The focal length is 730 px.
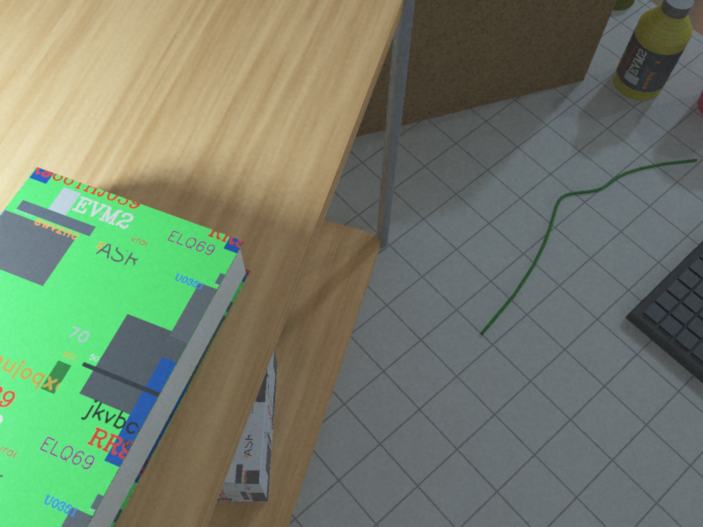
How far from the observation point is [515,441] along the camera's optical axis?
0.672 m

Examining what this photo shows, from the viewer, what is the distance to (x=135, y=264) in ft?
1.131

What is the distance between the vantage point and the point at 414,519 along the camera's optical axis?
25.08 inches

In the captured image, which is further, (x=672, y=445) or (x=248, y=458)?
(x=672, y=445)

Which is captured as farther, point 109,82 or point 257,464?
point 257,464

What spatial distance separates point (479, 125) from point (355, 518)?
46.4cm

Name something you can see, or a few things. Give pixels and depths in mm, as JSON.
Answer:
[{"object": "bottle", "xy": [654, 50], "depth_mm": 807}]

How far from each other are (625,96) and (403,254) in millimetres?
352

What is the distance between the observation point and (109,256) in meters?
0.347

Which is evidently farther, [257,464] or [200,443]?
[257,464]

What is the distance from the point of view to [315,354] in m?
0.695

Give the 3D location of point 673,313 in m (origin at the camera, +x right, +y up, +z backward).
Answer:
(0.318, -0.049, -0.718)

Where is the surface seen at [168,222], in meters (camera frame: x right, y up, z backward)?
(-0.090, 0.020, -0.356)

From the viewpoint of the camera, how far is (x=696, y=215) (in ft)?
2.607

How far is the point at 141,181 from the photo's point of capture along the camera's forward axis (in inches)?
15.97

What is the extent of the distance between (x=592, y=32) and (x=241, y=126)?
0.542 metres

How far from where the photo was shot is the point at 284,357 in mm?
693

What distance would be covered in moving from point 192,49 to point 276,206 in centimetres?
13.0
